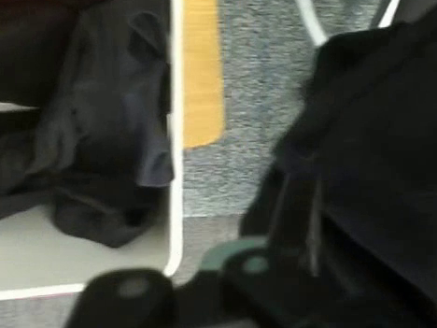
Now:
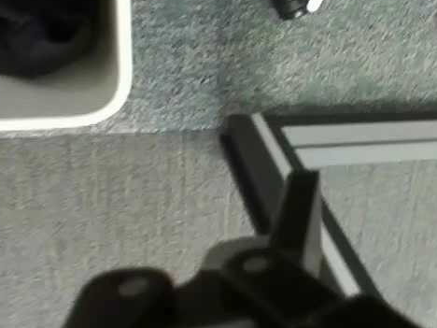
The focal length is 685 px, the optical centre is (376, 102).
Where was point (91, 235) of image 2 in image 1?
hidden
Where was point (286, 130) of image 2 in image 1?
hidden
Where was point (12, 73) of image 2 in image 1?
[102, 243]
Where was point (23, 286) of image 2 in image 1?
out of view
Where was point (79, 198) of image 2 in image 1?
hidden
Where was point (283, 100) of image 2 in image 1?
hidden
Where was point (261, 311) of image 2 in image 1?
on the gripper
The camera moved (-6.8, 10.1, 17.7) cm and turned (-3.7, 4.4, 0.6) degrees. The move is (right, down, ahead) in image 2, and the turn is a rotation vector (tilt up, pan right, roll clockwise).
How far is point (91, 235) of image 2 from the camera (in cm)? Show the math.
In image 1: hidden, so can't triangulate
Estimated depth ~ 128.7 cm
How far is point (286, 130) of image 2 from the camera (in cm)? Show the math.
In image 1: hidden, so can't triangulate
Estimated depth ~ 130.2 cm
